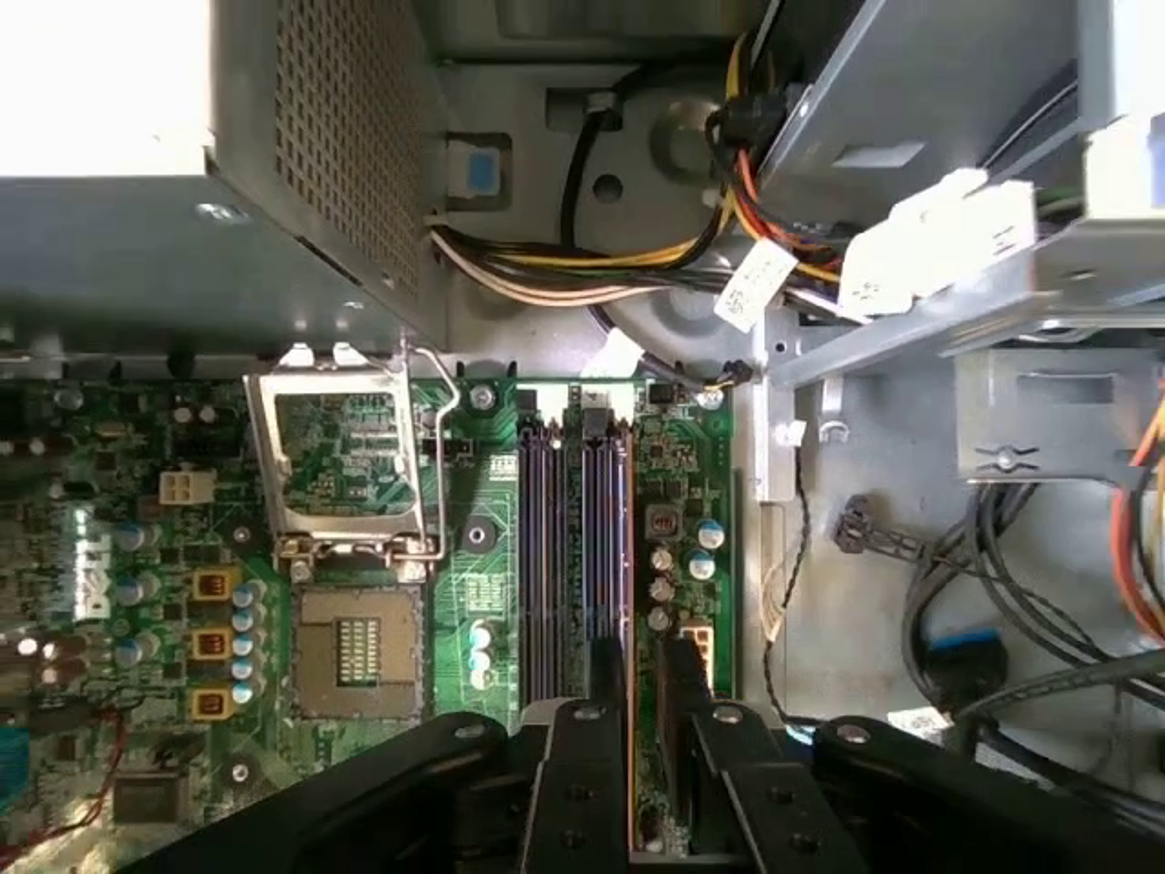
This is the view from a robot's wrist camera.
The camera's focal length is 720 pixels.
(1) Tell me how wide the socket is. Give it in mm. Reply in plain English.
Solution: Around 40 mm across.
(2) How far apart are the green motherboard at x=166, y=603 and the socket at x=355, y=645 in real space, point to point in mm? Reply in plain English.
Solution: Roughly 62 mm in a straight line.
